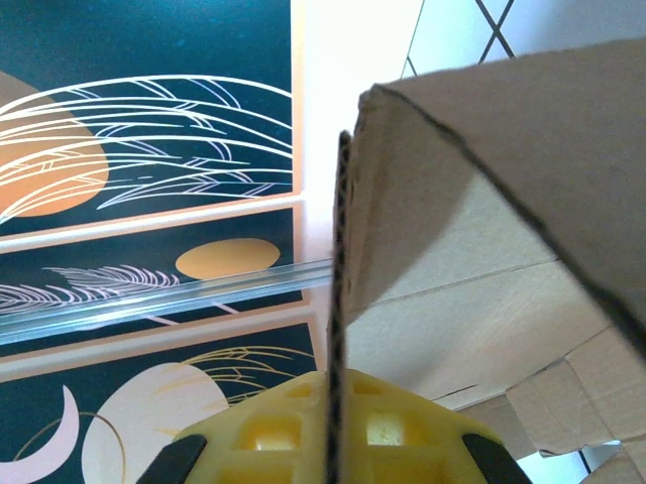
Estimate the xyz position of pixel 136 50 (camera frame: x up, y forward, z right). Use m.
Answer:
(0.155, 0.314, -0.148)

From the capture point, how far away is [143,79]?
13.35 inches

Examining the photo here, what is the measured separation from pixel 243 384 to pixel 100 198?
1.370 feet

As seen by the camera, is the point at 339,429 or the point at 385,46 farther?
the point at 385,46

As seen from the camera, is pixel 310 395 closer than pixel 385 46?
Yes

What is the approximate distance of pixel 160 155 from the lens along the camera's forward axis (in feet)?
1.41

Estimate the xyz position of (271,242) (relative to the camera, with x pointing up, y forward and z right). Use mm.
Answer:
(6, 676, -87)

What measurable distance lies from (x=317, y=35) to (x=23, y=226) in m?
0.42

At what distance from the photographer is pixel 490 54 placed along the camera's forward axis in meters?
0.26

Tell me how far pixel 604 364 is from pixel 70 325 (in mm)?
816

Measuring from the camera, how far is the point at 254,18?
12.25 inches

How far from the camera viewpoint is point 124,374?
720mm

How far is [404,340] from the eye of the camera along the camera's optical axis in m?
0.14

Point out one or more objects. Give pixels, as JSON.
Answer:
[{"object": "box", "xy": [505, 202]}]

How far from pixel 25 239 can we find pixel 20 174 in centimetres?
14.3

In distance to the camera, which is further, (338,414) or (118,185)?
(118,185)

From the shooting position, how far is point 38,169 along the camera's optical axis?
16.03 inches

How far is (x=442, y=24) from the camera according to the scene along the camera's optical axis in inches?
12.02
